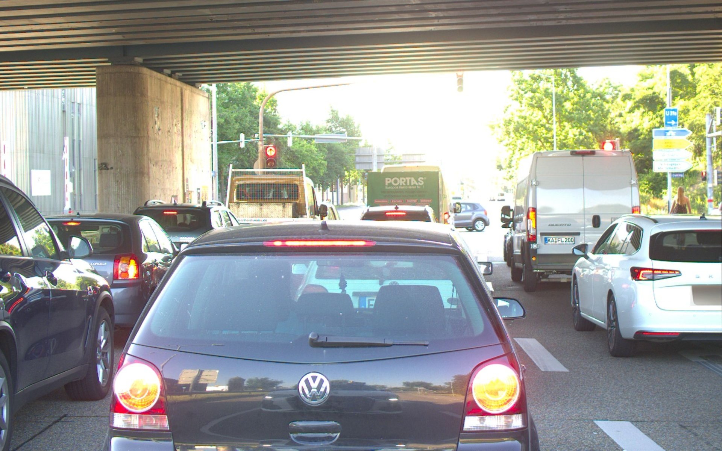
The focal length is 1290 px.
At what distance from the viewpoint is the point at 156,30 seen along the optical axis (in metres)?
26.4

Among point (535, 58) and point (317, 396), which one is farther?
point (535, 58)

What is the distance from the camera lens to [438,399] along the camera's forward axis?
14.6 ft

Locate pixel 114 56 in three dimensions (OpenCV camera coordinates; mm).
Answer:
(-5896, -3944, 31133)

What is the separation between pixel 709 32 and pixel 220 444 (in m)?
25.4

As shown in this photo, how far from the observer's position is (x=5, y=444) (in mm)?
7111

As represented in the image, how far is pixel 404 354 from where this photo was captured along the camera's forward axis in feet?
14.5

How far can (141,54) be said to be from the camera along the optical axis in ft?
102

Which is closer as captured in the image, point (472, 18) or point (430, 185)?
point (472, 18)

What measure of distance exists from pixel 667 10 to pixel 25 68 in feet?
56.2

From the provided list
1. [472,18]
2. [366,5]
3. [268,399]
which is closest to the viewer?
[268,399]

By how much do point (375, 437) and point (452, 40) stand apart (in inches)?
1005

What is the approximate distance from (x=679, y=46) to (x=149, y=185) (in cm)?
1307

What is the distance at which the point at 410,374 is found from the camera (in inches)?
175

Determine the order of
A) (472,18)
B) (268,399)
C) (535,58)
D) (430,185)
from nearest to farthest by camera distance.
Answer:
(268,399), (472,18), (430,185), (535,58)

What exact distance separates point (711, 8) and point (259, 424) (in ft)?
71.5

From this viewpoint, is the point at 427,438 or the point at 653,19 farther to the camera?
the point at 653,19

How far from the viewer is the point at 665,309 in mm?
12260

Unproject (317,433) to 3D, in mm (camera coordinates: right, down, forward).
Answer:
(-139, 712, 4351)

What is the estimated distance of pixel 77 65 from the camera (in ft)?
107

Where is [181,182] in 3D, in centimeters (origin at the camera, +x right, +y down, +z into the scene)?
(-453, -97, 3296)

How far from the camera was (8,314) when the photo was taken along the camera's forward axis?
23.6ft

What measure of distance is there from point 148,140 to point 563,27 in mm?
9939
